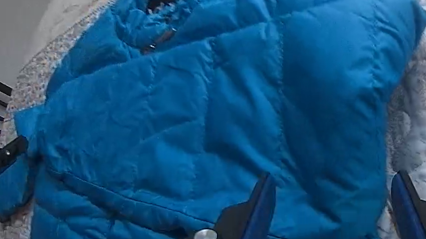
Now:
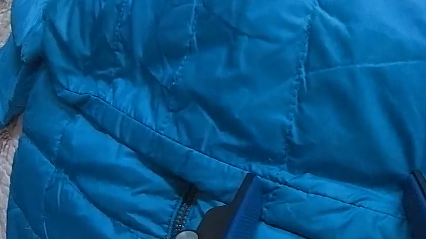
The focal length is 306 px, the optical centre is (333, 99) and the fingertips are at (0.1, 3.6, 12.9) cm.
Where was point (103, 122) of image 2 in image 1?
[81, 189]
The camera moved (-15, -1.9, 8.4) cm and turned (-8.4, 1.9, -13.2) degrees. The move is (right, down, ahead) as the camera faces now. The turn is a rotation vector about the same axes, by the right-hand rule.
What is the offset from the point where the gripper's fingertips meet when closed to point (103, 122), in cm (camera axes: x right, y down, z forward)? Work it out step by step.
Match in image 1: (81, 189)
Lens distortion: too large to triangulate
Depth: about 14.4 cm
Right of the camera: about -13.7 cm
Down from the camera: about 1.4 cm
Offset = (right, down, depth) - fingertips = (-13.7, 1.4, 14.4) - (0.1, 3.6, 12.9) = (-13.8, -2.2, 1.5) cm
If I closed now, would that point be between the fingertips? no
